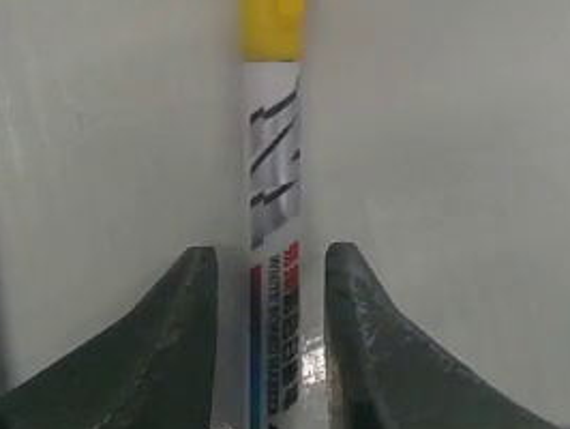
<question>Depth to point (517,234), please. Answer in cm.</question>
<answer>17.1 centimeters.</answer>
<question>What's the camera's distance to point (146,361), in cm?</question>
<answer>It's roughly 9.5 centimeters from the lens.</answer>
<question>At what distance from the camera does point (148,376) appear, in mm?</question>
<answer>It's about 91 millimeters away.</answer>
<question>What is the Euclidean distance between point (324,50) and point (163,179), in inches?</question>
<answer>About 1.5 inches.</answer>
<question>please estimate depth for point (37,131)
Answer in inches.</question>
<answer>Looks like 5.6 inches.</answer>
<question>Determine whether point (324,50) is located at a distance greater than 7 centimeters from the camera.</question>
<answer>yes</answer>
